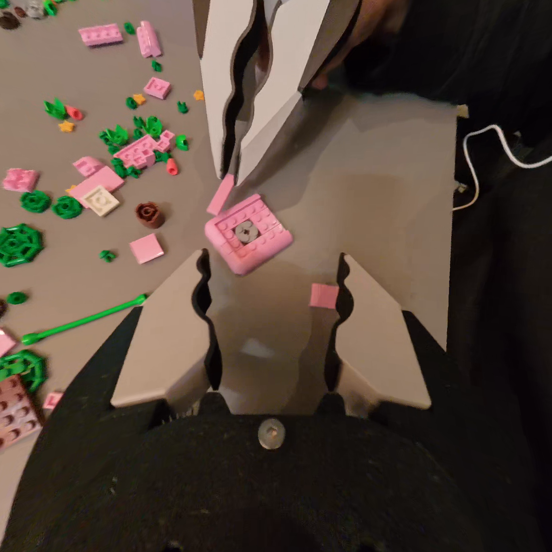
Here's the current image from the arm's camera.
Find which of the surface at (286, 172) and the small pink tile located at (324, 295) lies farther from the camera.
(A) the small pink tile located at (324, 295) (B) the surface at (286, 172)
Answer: B
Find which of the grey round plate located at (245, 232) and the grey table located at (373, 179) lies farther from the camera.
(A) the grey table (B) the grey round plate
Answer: A
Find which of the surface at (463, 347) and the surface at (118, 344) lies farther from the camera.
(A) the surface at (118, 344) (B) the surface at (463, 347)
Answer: B
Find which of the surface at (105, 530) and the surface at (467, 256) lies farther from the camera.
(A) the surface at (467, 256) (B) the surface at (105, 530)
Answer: A
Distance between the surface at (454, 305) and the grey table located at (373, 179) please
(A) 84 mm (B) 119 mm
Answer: B
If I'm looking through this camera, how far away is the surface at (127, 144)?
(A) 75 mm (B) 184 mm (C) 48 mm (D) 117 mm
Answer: B
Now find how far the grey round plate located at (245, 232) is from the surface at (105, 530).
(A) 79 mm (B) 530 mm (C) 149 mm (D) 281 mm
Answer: C
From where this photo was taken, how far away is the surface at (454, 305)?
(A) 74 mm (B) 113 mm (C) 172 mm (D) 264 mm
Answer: C
